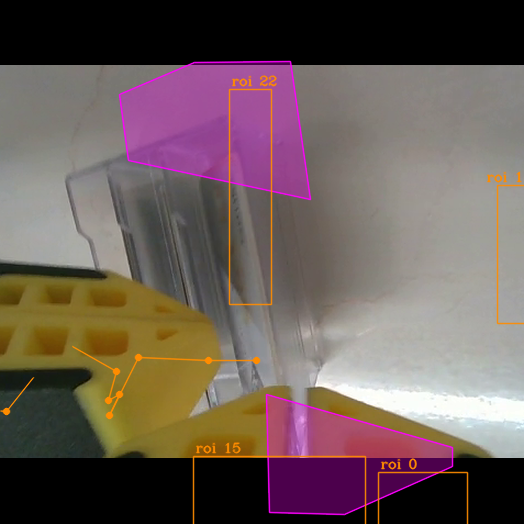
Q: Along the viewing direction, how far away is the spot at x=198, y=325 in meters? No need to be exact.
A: Roughly 0.12 metres
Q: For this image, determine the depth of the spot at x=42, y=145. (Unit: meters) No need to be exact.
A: Roughly 0.26 metres
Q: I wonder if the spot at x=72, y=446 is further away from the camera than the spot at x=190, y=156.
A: No
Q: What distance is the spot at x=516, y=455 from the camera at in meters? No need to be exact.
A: Roughly 0.16 metres
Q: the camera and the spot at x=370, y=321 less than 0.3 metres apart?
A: Yes
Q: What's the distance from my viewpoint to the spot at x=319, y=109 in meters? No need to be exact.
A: Roughly 0.17 metres
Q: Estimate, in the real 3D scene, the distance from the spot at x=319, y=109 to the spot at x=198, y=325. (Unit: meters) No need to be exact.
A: Roughly 0.10 metres
